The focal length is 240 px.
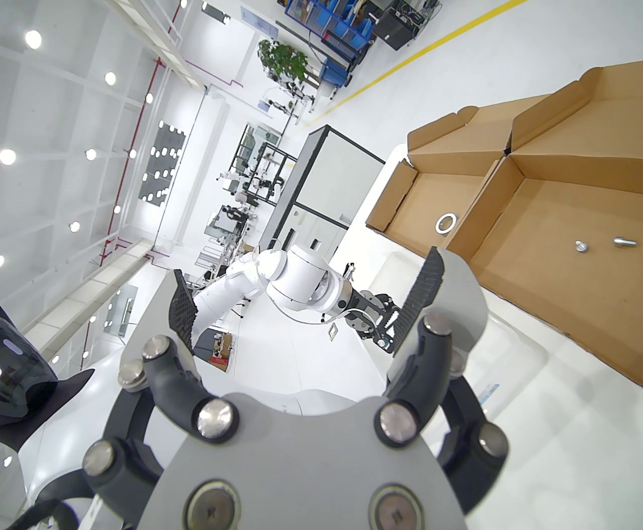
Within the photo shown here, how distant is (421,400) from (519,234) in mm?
468

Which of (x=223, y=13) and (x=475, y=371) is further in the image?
(x=223, y=13)

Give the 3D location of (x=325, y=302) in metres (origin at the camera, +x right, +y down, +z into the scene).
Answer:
(0.030, 0.079, 0.420)

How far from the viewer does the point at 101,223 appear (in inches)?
193.97

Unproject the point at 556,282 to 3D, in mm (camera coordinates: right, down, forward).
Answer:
(353, 36, 311)

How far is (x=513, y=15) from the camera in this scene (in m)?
1.447

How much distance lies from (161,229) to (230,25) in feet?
15.498

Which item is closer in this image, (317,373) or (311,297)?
(311,297)

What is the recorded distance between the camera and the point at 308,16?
4370 mm

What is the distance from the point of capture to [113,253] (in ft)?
18.389

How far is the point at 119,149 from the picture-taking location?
4605mm

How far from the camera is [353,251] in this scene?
2.926 feet

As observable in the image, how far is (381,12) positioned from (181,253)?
6.069 meters

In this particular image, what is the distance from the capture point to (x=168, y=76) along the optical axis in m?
4.864

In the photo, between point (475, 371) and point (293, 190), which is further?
point (293, 190)

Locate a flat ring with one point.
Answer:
(445,222)

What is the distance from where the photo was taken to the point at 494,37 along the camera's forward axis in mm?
1579

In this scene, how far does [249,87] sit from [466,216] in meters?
6.371
